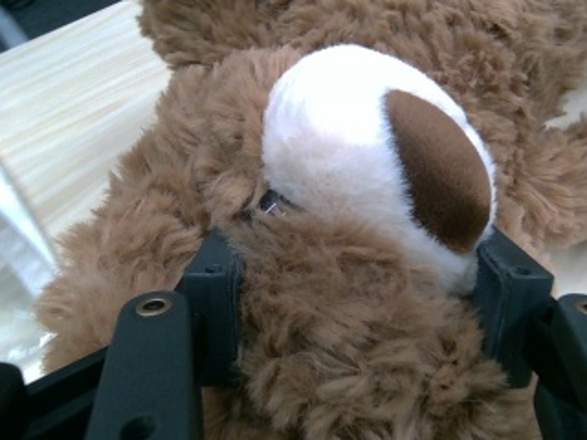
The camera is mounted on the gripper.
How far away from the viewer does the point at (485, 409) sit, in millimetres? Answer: 75 mm from the camera.
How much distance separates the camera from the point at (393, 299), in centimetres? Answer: I'd estimate 7.9 cm.
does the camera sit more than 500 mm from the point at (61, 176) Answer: no
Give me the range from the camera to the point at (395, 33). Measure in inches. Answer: 4.6 in from the camera.
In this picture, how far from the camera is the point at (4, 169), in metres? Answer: About 0.225 m.
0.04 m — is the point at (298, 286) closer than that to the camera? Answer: no
